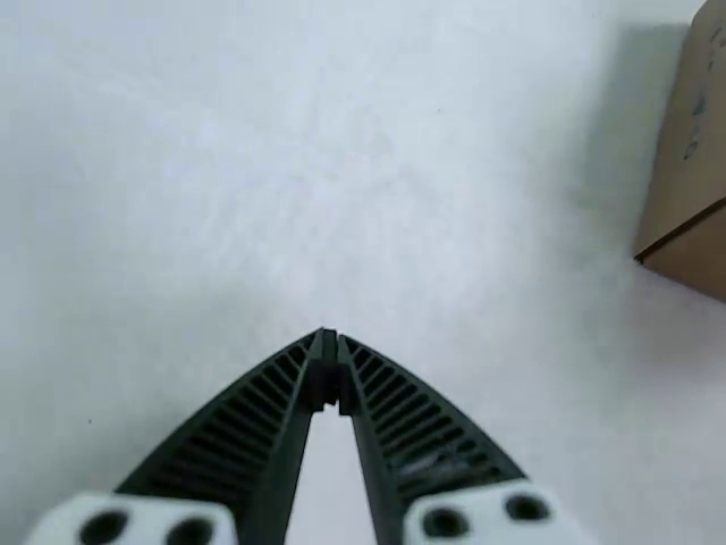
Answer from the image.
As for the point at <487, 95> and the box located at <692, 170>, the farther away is the point at <487, 95>.
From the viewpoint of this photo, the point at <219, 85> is 21.3 centimeters away.
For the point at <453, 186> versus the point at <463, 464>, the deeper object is the point at <453, 186>.
